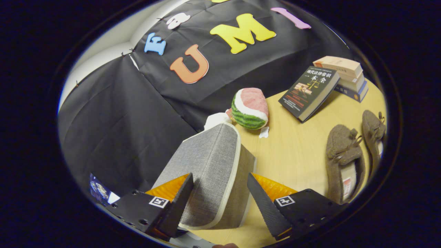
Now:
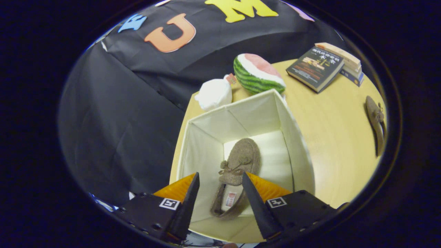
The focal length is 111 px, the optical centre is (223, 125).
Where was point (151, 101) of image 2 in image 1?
[176, 123]
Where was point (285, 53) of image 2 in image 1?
[291, 78]
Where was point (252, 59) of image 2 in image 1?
[244, 94]
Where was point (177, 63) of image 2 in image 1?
[196, 95]
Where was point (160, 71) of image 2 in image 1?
[184, 100]
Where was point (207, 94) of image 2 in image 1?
[208, 125]
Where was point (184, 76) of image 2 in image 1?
[203, 106]
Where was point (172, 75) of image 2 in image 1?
[193, 104]
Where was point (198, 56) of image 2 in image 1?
[212, 90]
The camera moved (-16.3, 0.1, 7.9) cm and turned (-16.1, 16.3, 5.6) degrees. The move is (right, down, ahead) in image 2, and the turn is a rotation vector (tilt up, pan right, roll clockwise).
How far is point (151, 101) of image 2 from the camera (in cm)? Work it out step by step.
Same point in image 1: (176, 123)
Lens distortion: too large to triangulate
Estimated depth ≈ 68.9 cm
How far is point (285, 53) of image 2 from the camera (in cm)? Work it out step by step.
Same point in image 1: (291, 78)
Lens distortion: too large to triangulate
Estimated depth ≈ 45.0 cm
